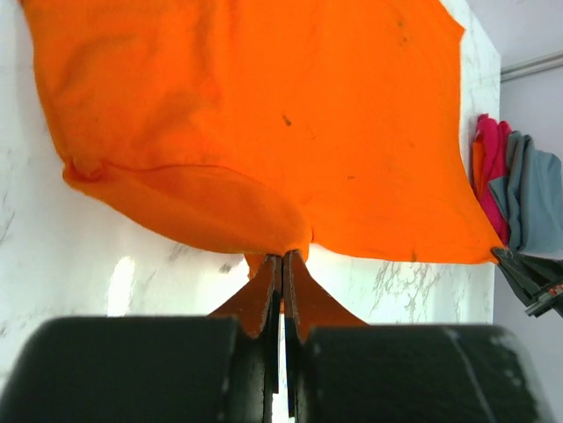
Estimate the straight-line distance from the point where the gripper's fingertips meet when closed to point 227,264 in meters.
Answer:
0.141

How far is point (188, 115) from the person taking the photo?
0.818ft

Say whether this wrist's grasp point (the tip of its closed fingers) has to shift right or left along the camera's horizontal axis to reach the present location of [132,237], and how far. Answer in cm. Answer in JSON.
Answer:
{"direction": "left", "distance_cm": 10.1}

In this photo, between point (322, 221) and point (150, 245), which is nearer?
point (150, 245)

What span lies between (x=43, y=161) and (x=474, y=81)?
753 mm

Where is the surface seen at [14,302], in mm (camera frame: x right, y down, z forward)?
(-149, 49, 186)

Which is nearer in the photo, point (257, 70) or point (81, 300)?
point (81, 300)

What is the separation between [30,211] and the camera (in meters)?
0.192

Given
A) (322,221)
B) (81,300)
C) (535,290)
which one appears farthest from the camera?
(535,290)

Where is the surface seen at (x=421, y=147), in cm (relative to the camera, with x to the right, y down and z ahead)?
(19.4, -9.3, 49.0)

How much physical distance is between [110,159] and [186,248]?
0.266 feet

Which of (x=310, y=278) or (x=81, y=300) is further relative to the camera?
(x=81, y=300)

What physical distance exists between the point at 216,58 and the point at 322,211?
6.65 inches

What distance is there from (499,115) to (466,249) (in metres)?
0.533

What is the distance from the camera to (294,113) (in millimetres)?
329

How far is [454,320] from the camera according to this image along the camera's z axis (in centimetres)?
58.5

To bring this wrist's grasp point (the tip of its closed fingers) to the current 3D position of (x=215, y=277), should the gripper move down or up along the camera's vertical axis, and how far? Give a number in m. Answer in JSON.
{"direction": "down", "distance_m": 0.032}

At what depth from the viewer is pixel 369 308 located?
16.37 inches

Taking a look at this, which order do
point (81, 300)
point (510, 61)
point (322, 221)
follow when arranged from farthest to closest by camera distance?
1. point (510, 61)
2. point (322, 221)
3. point (81, 300)

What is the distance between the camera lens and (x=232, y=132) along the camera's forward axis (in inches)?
11.00

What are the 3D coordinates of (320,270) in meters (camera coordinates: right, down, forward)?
(0.035, 0.059, 0.357)

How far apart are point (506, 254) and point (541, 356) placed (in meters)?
0.374

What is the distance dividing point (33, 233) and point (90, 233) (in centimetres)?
2.9

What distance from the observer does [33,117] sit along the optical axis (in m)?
0.194

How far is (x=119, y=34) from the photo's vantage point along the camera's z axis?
8.75 inches

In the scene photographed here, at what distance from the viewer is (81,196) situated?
0.688ft

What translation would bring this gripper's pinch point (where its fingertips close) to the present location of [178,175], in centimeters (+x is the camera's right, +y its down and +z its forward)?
(-7.6, -4.5, 9.7)
